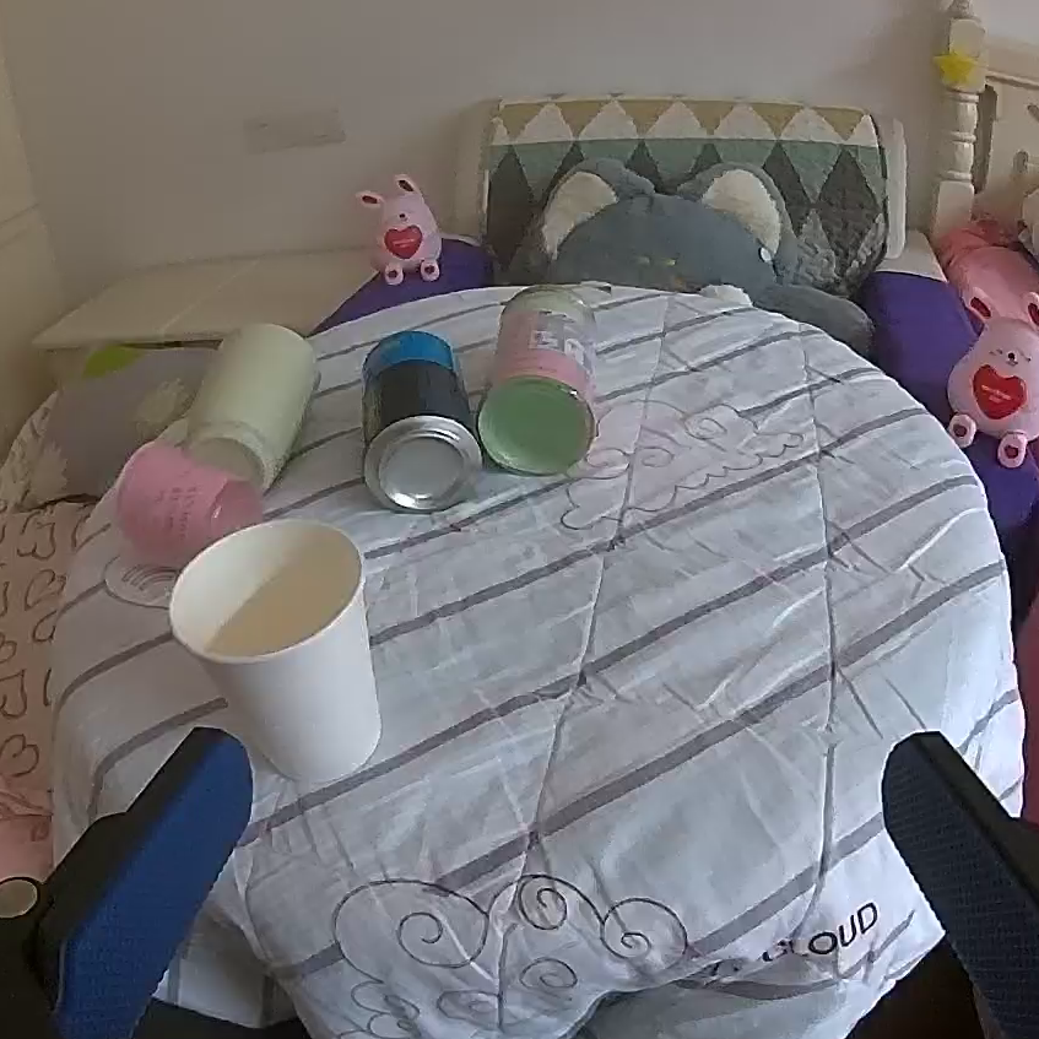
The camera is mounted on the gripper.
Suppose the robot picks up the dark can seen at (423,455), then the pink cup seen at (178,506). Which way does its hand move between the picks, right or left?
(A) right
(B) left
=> B
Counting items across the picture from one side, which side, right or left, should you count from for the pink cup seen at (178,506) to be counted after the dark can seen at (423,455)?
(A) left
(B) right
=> B
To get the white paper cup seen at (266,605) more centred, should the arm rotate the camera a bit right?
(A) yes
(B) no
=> B
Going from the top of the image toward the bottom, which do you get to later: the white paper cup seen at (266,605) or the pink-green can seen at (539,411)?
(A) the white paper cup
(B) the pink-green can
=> A
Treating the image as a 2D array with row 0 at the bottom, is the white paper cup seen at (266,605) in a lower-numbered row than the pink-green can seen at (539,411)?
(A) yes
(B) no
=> A
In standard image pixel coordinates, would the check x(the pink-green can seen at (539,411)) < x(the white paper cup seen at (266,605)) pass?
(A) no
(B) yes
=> A
